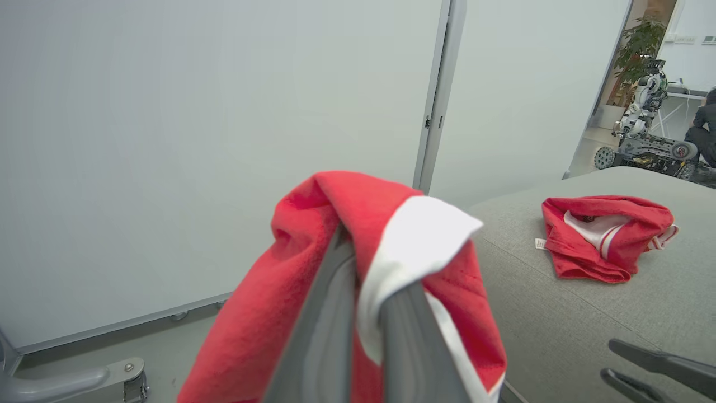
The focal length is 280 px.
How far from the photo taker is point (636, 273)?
396mm

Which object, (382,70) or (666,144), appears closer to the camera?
(382,70)

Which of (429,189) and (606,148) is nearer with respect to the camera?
(429,189)

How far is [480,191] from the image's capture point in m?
1.038

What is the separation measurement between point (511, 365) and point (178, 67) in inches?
29.85

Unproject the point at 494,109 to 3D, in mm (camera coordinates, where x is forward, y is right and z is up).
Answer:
(890, 437, 269)

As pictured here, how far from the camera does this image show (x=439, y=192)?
922mm

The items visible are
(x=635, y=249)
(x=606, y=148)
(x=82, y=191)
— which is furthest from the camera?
(x=606, y=148)

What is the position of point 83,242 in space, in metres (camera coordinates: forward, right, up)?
(0.464, -0.498, -0.089)

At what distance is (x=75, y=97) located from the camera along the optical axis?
0.387 metres

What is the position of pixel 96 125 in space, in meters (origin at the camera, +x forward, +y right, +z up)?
(0.414, -0.420, 0.107)

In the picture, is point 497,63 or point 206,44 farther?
point 497,63

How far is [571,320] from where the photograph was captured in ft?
1.283

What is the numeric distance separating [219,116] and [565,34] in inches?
44.17

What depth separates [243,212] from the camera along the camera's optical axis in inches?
23.63

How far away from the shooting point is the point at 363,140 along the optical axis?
0.690m

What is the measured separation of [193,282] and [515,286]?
2.150ft

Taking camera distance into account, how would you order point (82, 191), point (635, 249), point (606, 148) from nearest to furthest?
1. point (635, 249)
2. point (82, 191)
3. point (606, 148)

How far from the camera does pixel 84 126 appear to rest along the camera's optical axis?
406mm

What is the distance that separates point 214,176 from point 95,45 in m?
0.265

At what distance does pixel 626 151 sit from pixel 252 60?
305.2 cm

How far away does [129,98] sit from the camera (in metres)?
0.423

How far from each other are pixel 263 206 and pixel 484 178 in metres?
0.790
